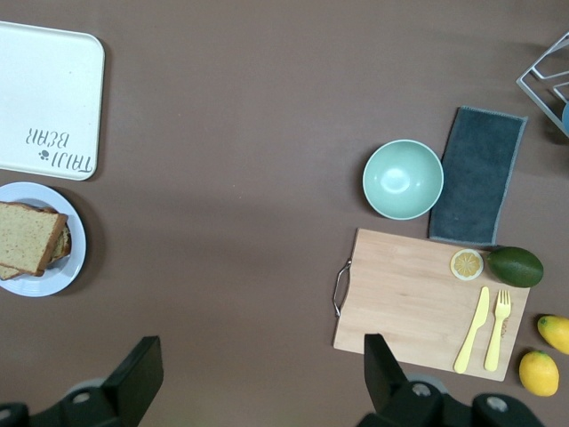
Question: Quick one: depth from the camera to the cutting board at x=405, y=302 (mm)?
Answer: 636 mm

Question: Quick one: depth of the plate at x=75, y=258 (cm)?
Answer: 64.7 cm

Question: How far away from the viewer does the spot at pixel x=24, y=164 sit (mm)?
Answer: 656 mm

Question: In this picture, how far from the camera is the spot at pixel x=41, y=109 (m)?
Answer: 0.641 m

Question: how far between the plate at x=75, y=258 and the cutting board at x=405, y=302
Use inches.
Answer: 24.7 in

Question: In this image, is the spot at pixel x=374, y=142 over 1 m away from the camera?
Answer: no

